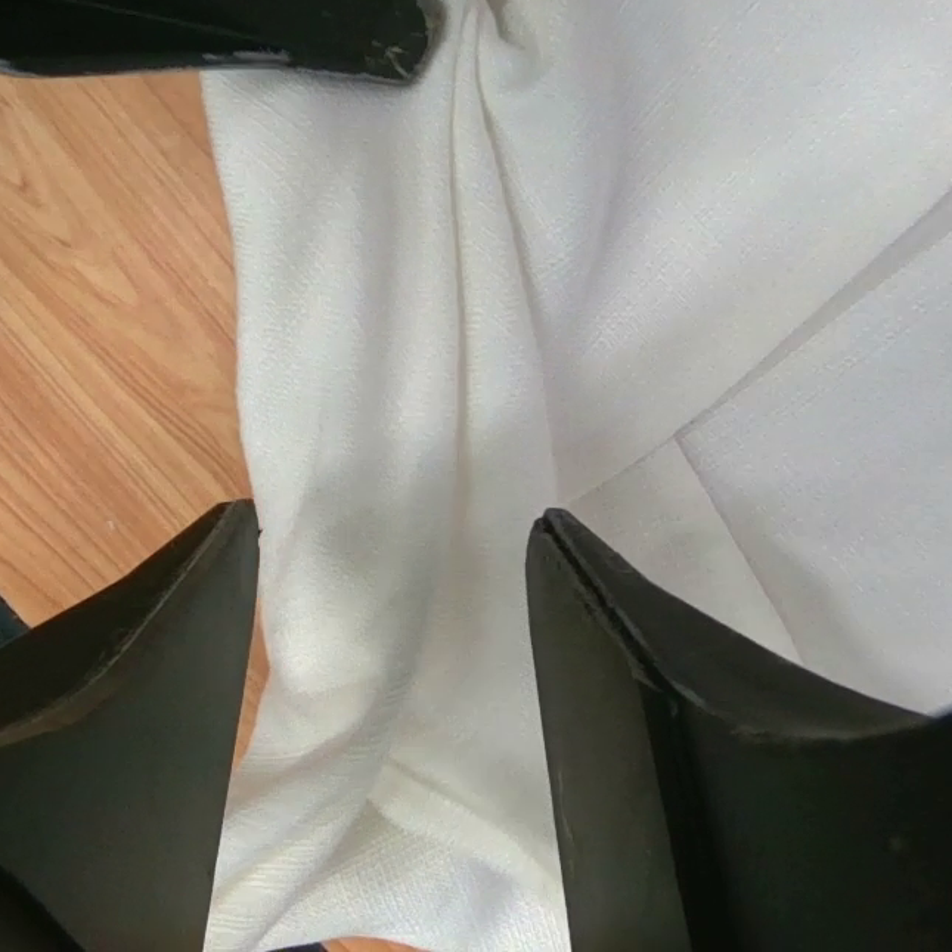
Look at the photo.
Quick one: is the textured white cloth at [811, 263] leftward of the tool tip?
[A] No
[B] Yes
[A] No
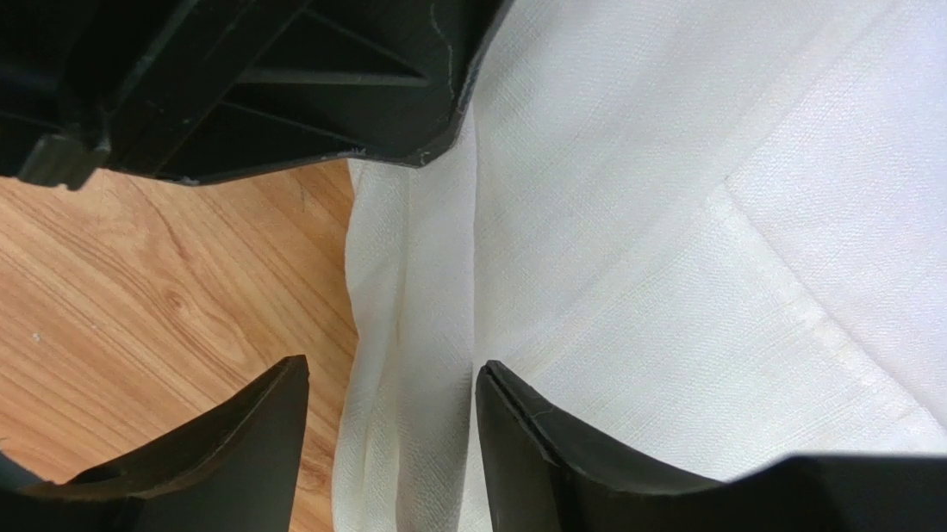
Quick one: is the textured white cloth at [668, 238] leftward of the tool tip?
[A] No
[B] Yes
[A] No
